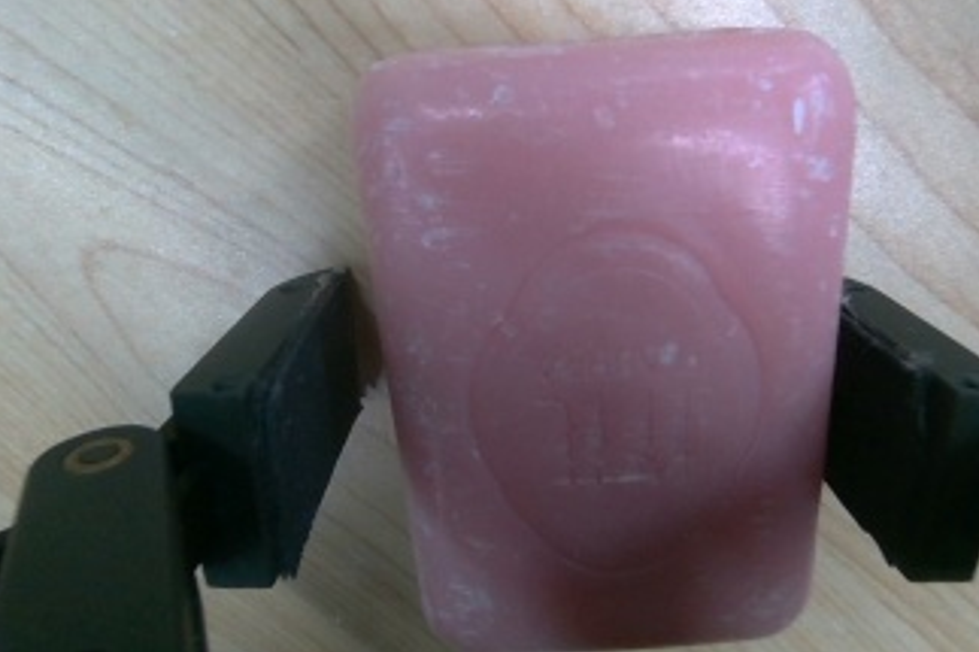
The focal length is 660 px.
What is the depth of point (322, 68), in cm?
8.8
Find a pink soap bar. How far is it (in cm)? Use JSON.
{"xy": [604, 180], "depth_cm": 6.2}
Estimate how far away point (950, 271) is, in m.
0.098
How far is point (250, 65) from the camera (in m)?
0.088
